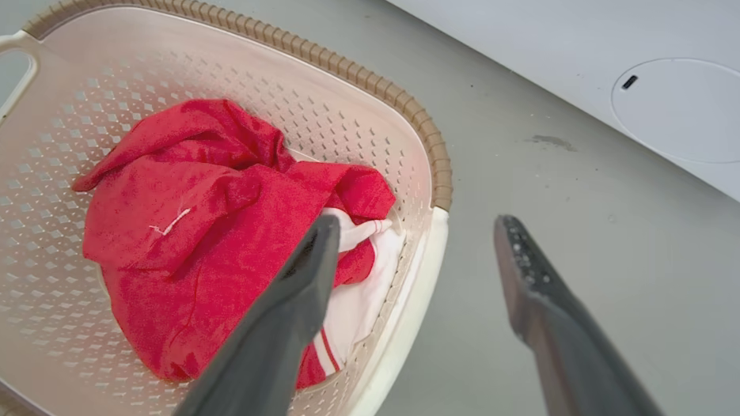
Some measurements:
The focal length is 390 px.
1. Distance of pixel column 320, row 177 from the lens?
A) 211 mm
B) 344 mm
B) 344 mm
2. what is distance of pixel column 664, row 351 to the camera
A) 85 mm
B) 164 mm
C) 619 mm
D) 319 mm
D) 319 mm
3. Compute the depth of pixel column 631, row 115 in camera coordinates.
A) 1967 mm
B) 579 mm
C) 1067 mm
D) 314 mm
D) 314 mm
